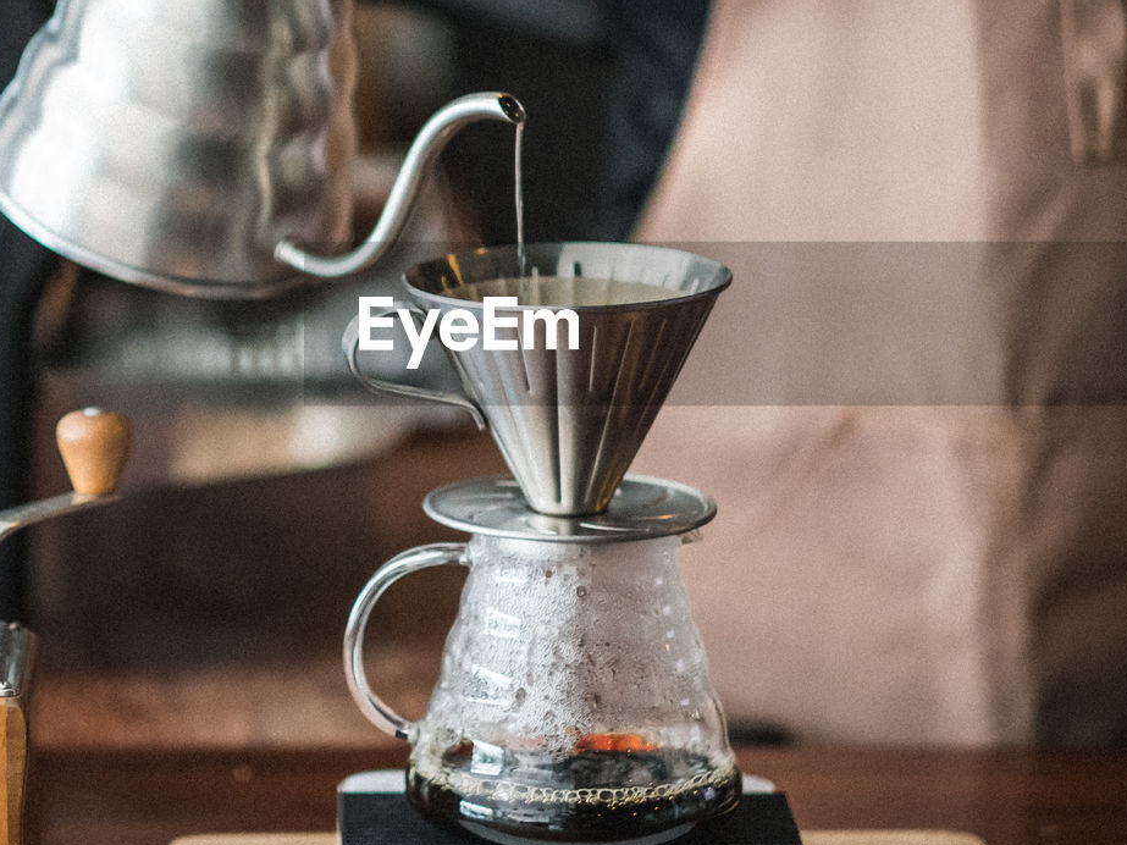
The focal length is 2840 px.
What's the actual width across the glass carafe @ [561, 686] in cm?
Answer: 14.5 cm
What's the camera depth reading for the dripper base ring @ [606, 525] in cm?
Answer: 98.4 cm
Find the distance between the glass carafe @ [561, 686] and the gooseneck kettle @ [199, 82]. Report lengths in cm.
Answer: 24.4 cm
